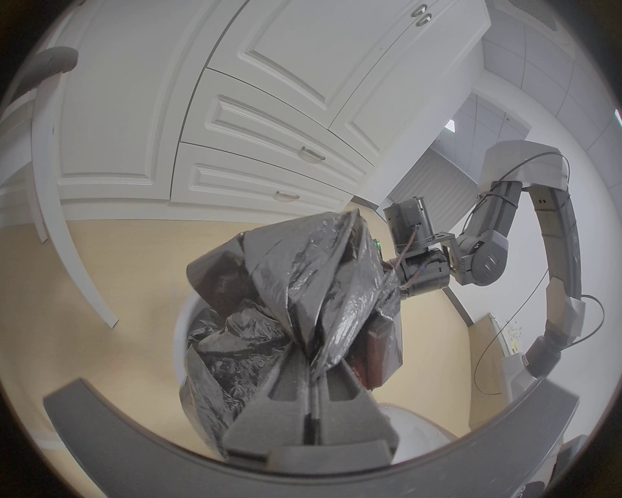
Query: How far into the scene is the spot at pixel (167, 234), counting from the camera in millimetres?
Result: 413
Query: Give me the depth of the spot at pixel (447, 189). Use millimetres.
Result: 4316
Query: Which is closer to the camera if you compare the spot at pixel (316, 160) and the spot at pixel (404, 311)?
Result: spot at pixel (316, 160)
